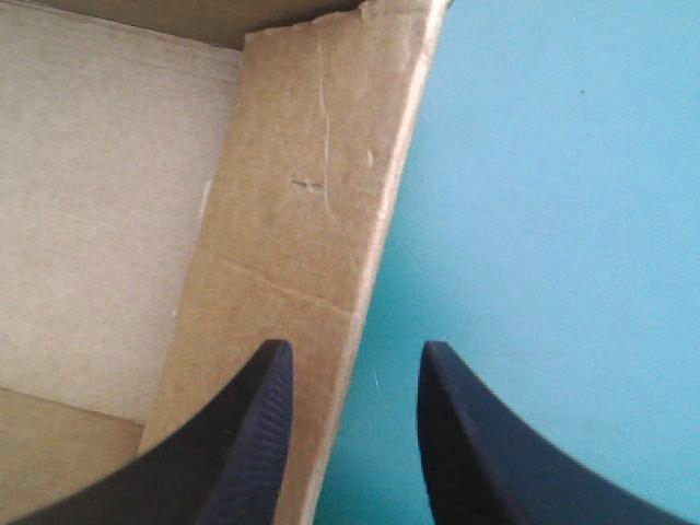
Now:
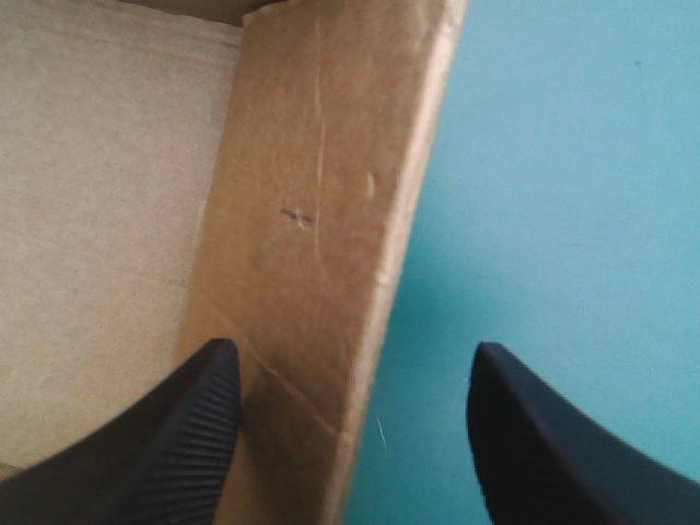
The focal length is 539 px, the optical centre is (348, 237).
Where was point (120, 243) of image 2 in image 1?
[161, 221]
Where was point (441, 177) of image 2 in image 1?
[423, 177]
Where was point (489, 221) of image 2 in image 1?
[461, 213]
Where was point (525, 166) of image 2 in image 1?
[491, 170]
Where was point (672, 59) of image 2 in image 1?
[609, 89]
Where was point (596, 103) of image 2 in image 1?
[549, 122]
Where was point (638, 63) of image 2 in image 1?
[582, 91]
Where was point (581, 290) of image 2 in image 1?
[535, 272]
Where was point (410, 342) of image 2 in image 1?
[395, 311]
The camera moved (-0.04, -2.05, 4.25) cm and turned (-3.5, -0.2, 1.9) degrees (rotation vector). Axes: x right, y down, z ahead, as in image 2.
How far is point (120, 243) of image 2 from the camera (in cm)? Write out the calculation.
In image 1: (161, 221)
Lens distortion: small
Corrected for the turn = (161, 221) rotated by (3.5, 0.2, -1.9) degrees = (162, 194)
Disparity in y = 194 - 243 = -49 px
Pixels from centre = 194 - 237 = -43 px
Depth = (focal length × move down - pixels from centre × move ahead) / disparity = (539 × (-2.05) - (-43) × 4.25) / (-49) = (-1104.95 - (-182.75)) / (-49) = -922.2 / (-49) = 18.8 cm
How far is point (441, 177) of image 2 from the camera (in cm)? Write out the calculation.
In image 1: (423, 177)
Lens distortion: small
Corrected for the turn = (423, 177) rotated by (3.5, 0.2, -1.9) degrees = (423, 141)
Disparity in y = 141 - 177 = -36 px
Pixels from centre = 141 - 237 = -96 px
Depth = (focal length × move down - pixels from centre × move ahead) / disparity = (539 × (-2.05) - (-96) × 4.25) / (-36) = (-1104.95 - (-408)) / (-36) = -696.95 / (-36) = 19.4 cm
